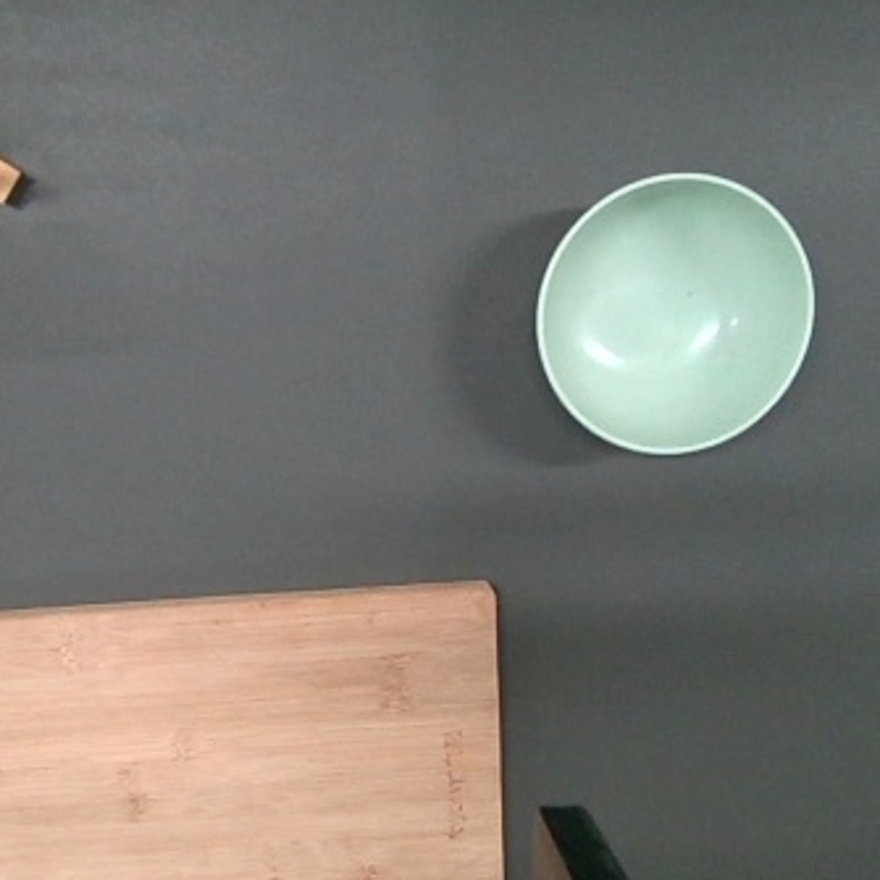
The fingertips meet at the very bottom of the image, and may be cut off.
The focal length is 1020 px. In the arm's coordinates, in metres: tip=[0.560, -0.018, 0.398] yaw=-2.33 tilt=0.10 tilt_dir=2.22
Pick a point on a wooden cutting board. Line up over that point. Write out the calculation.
Wooden cutting board: pixel (211, 781)
Spot straight below the gripper: (297, 467)
Gap right in the image ~ -0.053 m
Gap up in the image ~ -0.181 m
Image right, in the arm's axes = (cos(yaw), sin(yaw)) = (cos(-2.33), sin(-2.33)) = (-0.688, -0.725)
Image up, in the arm's axes = (-sin(yaw), cos(yaw)) = (0.725, -0.688)
Move = gap right * image right + gap up * image up = -0.053 * (-0.688, -0.725) + (-0.181) * (0.725, -0.688) = (-0.095, 0.163) m
Goal = tip + move = (0.560, -0.018) + (-0.095, 0.163) = (0.465, 0.145) m
Distance to move = sqrt((-0.095)**2 + 0.163**2) = 0.189 m
Lined up already (within 0.02 m)? 0.189 >= 0.02, so no
